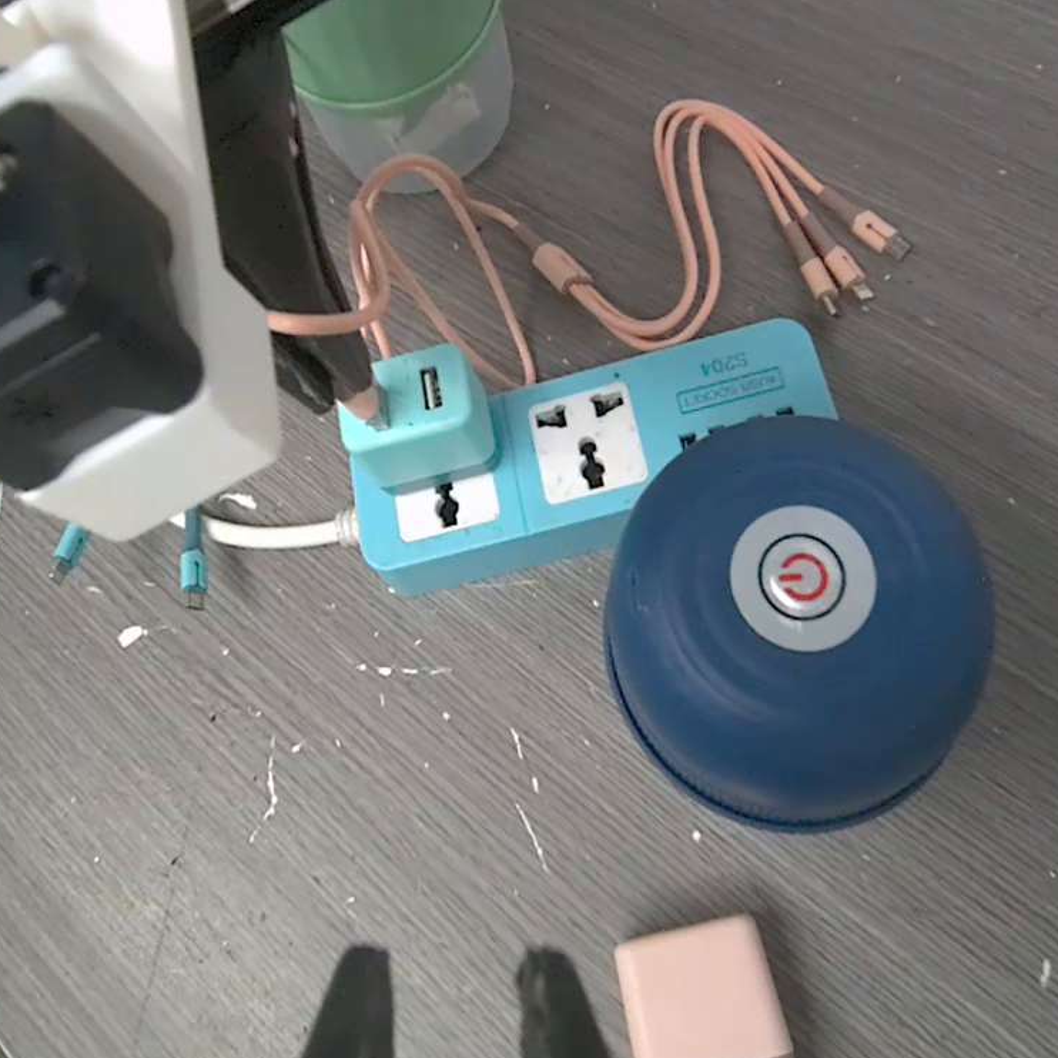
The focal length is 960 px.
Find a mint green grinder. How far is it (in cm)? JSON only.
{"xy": [402, 63], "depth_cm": 32.8}
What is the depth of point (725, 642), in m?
0.20
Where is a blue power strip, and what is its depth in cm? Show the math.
Position in the image: (593, 431)
Opposite edges: (359, 523), (830, 396)
Apparent span = √((830 − 359)² + (523 − 396)²) = 488 px
Physical span ≈ 15.6 cm
Distance from the camera = focal length × physical span / apparent span = 960 × 15.6 / 488 = 30.7 cm
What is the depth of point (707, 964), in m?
0.26
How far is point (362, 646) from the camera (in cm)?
33.7
